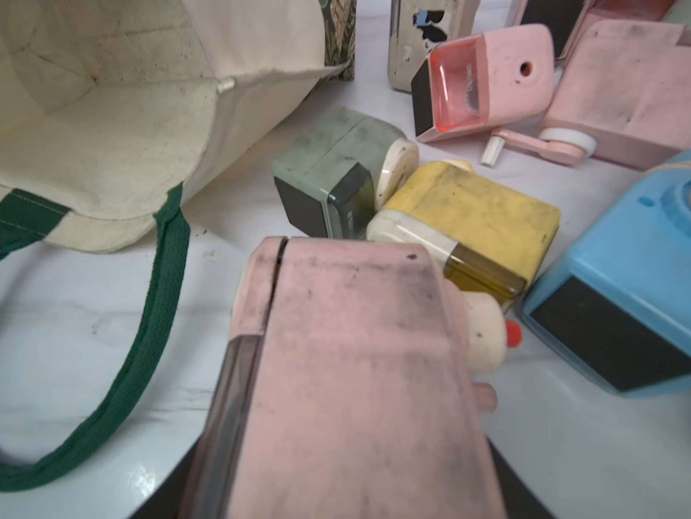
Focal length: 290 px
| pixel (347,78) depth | 12.6 inches |
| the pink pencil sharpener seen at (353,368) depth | 2.6 inches |
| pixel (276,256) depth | 3.4 inches |
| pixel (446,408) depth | 2.5 inches |
